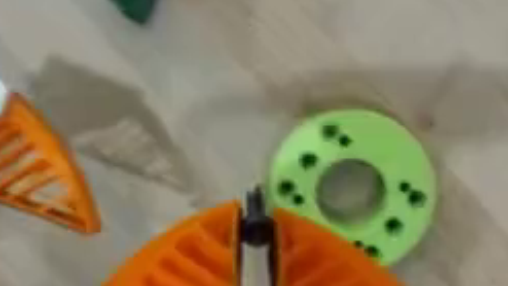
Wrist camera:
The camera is 421mm above the table.
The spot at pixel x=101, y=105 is 0mm above the table.
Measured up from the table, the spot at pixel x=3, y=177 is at 159mm.
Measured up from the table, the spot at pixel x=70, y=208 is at 159mm.
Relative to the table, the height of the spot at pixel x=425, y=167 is 19mm.
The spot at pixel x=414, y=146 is 19mm above the table.
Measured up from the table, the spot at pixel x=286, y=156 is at 15mm.
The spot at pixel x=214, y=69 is 0mm above the table.
